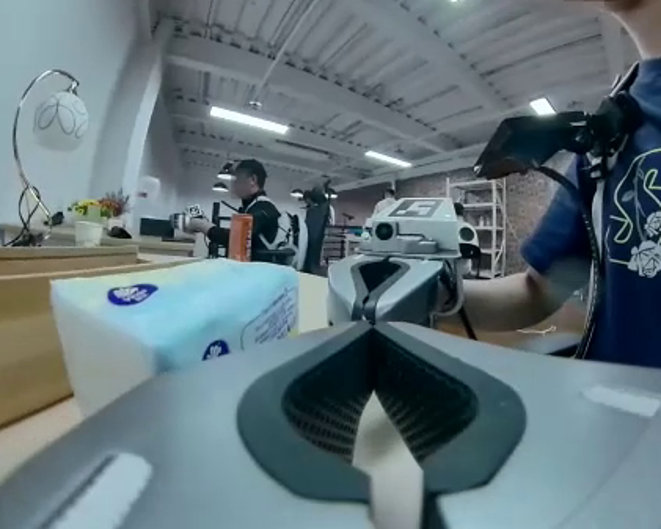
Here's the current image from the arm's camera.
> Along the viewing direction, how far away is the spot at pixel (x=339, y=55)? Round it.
approx. 2.2m
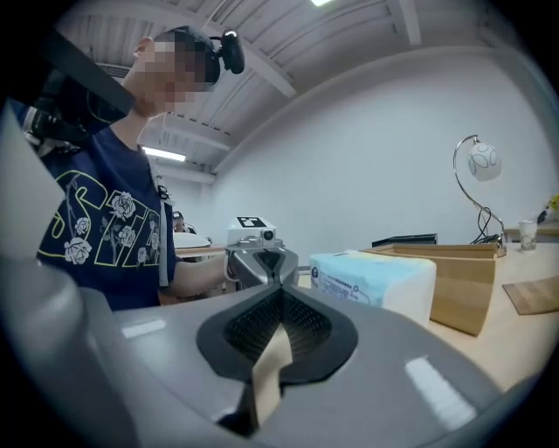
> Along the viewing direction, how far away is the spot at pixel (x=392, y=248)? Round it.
approx. 0.3m
